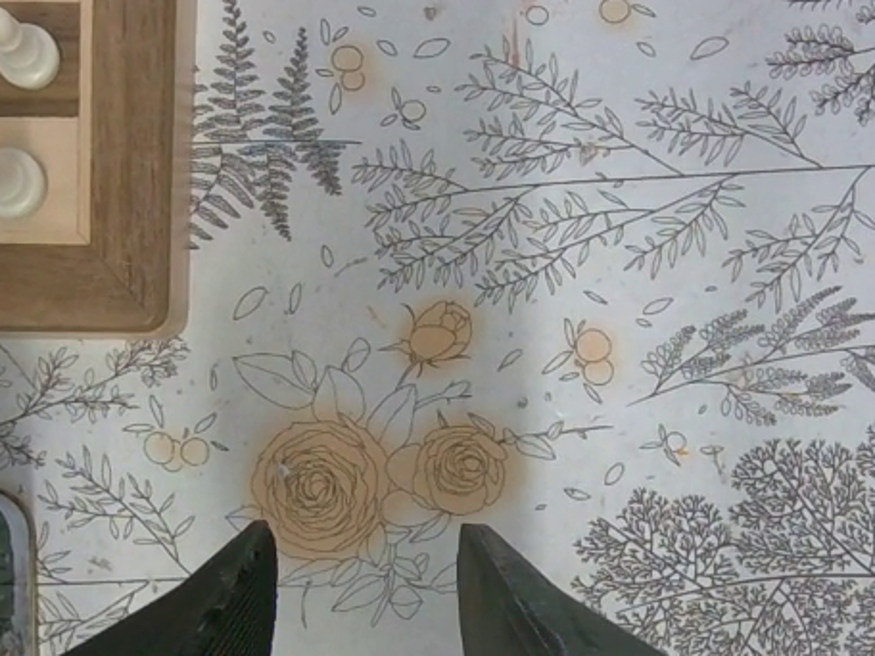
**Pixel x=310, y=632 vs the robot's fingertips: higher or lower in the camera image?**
In the camera image, pixel x=310, y=632 appears lower than the robot's fingertips.

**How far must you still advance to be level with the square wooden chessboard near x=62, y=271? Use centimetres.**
Estimated 9.2 centimetres.

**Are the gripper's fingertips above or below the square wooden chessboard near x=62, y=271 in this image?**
The gripper's fingertips appear below the square wooden chessboard near x=62, y=271 in the image.

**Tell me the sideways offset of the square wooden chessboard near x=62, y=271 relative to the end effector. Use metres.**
Just about 0.081 metres to the left.

